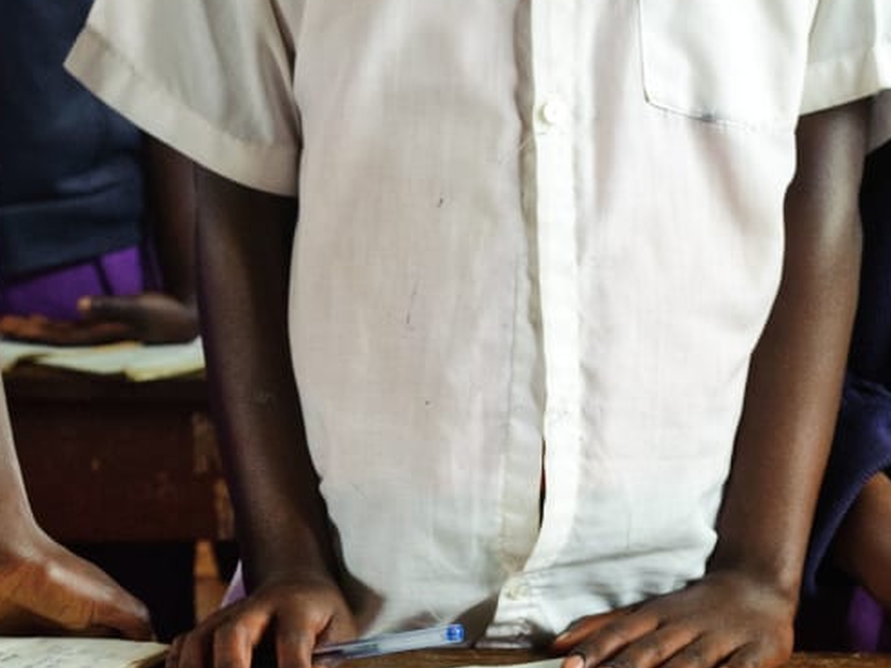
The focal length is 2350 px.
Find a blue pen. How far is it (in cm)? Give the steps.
Position in the image: (390, 643)
Opposite edges: (311, 656), (459, 630)
Size in pixels = √((459 − 311)² + (656 − 630)²) = 150 px
Actual size ≈ 7.6 cm
Depth = focal length × actual size ÷ size in pixels = 2350 × 7.6 ÷ 150 = 119.1 cm
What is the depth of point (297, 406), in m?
1.27
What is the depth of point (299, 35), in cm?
121.8
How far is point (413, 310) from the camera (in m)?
1.21
